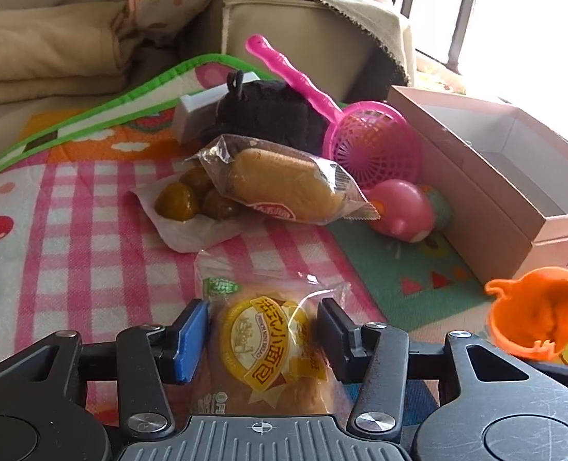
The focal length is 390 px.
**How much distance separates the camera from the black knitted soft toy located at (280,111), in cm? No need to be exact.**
26cm

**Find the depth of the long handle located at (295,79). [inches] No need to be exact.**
10in

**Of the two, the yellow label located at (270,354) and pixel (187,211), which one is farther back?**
pixel (187,211)

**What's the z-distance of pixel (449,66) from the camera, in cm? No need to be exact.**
252cm

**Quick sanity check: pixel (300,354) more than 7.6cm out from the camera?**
yes

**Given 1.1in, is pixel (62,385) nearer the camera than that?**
no

